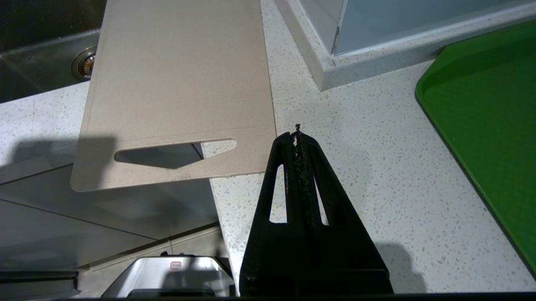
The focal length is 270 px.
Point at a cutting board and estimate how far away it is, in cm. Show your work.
Location: (179, 83)
Opposite edges: (87, 96), (271, 96)
Size in the image = 271 − 87 = 184 px
Real size ≈ 26.0 cm
Distance from the camera = focal length × real size ÷ size in the image = 270 × 26.0 ÷ 184 = 38.2 cm
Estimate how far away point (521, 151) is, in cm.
33.7
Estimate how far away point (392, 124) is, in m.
0.357
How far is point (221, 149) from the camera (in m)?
0.345
